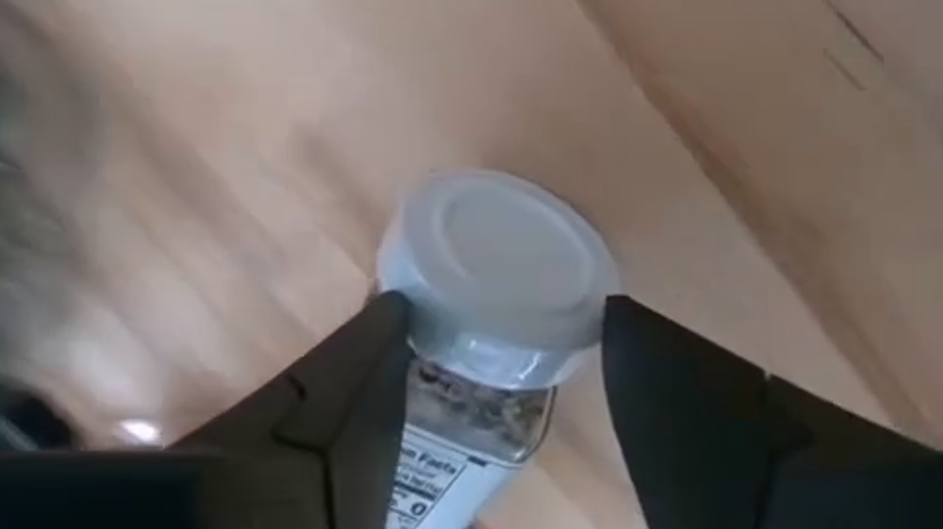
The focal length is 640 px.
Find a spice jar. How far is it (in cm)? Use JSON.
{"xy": [498, 265], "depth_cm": 11.1}
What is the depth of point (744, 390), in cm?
7.0
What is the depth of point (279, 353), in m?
0.206
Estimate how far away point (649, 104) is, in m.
0.111
